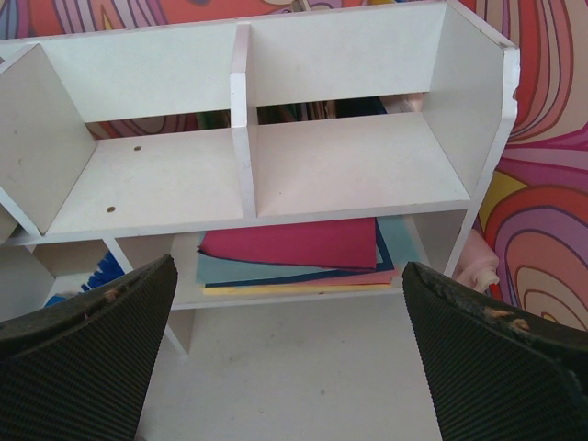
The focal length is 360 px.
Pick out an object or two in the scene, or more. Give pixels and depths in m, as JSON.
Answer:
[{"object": "shelf", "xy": [148, 175], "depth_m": 0.358}]

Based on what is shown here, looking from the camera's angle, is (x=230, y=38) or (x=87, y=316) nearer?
(x=87, y=316)

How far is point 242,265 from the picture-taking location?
0.41 metres

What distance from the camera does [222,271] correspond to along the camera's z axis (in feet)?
1.34

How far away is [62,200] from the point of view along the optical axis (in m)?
0.34

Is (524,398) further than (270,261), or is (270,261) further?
(270,261)

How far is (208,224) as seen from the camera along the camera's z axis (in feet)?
1.02

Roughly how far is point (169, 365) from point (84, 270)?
244mm

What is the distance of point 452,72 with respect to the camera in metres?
0.32

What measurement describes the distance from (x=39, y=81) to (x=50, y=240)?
5.59 inches

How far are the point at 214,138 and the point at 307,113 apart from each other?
0.17 metres

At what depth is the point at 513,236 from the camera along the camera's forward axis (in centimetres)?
45.9

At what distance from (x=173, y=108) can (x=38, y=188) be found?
14.6 cm

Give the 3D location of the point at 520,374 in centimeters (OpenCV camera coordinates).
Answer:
(4.6, 3.1, 7.4)

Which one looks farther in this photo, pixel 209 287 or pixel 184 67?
pixel 209 287

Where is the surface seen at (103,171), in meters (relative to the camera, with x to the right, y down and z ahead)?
(-0.193, -0.054, 0.369)

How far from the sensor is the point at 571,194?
357 mm

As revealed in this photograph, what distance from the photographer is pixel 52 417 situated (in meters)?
0.08
